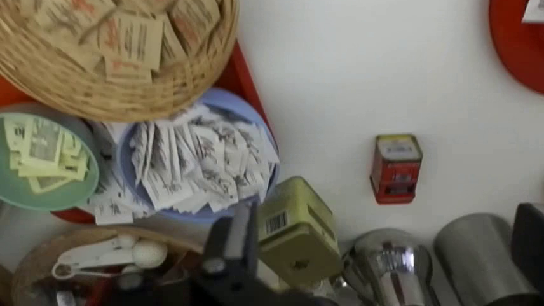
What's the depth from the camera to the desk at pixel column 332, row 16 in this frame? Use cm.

Estimated at 43.9 cm.

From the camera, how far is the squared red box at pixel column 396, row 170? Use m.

Roughly 0.494 m.

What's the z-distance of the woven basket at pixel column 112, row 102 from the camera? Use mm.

Depth: 454 mm.

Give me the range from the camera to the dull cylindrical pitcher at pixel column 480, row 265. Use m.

About 0.549 m.

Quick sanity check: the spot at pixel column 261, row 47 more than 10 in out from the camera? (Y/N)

Y

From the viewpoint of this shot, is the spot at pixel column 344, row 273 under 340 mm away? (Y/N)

N

